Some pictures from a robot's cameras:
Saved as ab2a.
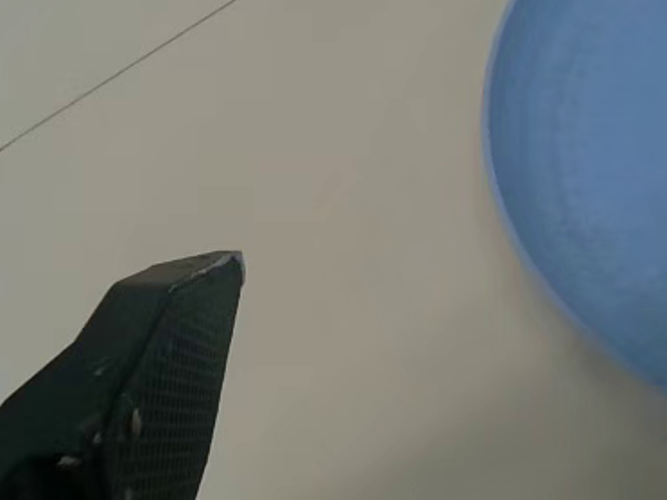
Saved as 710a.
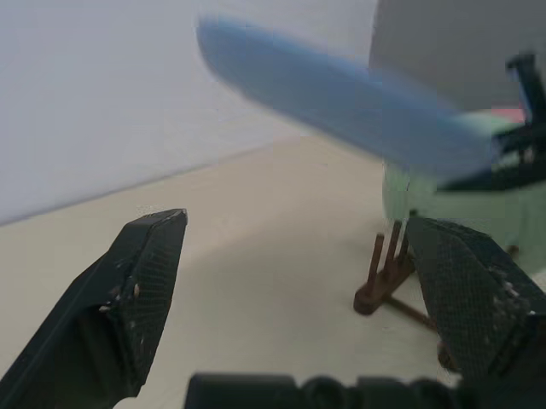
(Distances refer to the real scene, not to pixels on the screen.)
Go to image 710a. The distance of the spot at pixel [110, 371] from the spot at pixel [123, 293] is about 17 mm.
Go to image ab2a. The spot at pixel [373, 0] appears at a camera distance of 249 mm.
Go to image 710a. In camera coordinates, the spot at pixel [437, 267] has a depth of 86 mm.
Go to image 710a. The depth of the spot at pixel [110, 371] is 65 mm.
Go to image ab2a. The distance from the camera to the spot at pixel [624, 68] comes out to 186 mm.
